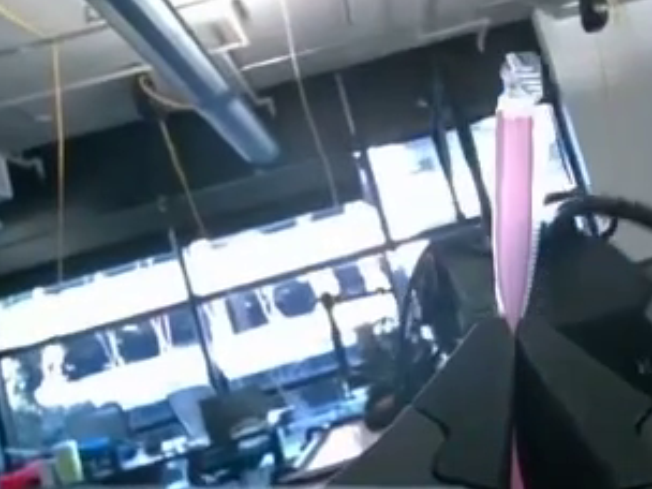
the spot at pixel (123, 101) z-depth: 4.50 meters
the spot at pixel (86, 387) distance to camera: 4.58 meters
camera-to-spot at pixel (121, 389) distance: 4.54 meters
